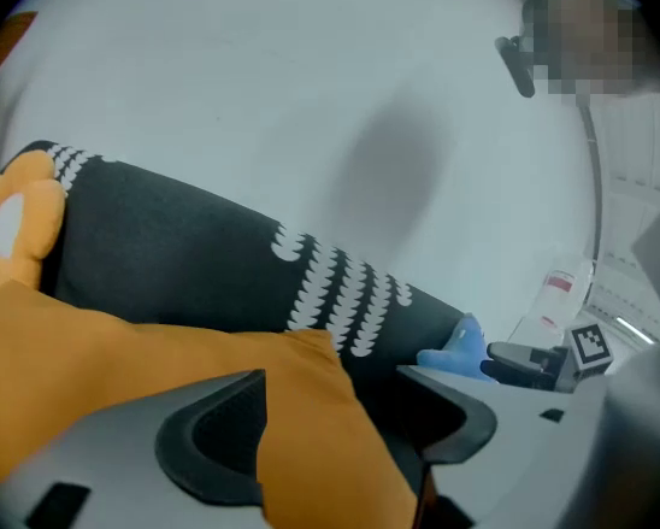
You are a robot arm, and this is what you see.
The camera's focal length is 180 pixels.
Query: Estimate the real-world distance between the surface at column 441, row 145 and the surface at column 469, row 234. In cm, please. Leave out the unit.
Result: 24.3
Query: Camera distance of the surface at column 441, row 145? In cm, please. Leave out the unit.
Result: 32.5
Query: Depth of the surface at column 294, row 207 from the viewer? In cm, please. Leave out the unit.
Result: 31.8
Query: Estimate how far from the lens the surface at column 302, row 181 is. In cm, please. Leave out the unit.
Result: 30.6
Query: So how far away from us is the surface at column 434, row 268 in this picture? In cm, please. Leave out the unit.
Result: 43.4
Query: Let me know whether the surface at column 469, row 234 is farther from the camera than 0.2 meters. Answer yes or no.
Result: yes
